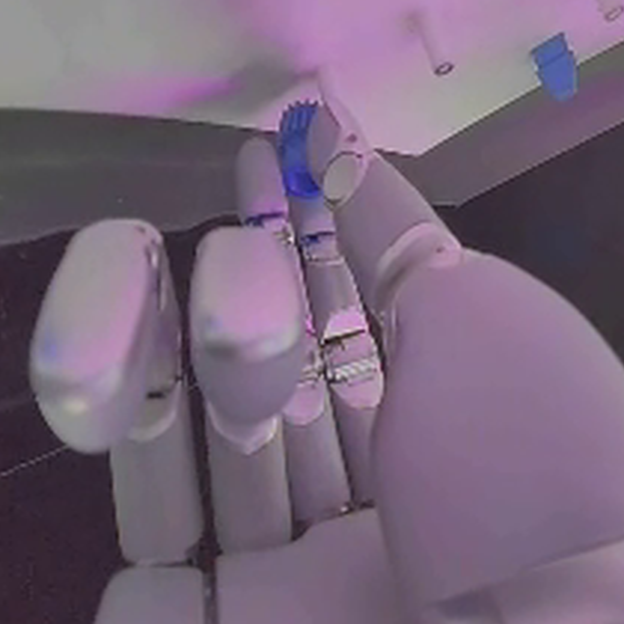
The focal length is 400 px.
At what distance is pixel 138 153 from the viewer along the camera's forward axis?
0.548 ft

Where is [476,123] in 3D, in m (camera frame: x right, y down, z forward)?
(0.123, -0.117, 0.276)

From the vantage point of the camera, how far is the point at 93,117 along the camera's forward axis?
133 millimetres

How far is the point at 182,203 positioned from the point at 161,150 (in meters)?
0.06

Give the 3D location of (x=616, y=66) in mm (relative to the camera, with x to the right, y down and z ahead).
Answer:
(230, -154, 225)

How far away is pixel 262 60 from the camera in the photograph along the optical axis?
0.12 metres

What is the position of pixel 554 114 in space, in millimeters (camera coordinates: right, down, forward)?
(225, -152, 314)

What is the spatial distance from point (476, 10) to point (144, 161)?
151 millimetres

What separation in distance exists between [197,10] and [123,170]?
9.9cm

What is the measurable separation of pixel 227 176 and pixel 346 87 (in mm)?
95

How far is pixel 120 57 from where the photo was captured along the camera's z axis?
0.10 metres

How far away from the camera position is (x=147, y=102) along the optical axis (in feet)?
0.40

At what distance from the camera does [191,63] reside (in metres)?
0.11

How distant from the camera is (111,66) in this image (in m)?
0.10

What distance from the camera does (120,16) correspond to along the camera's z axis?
0.280 feet

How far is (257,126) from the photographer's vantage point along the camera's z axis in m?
0.17
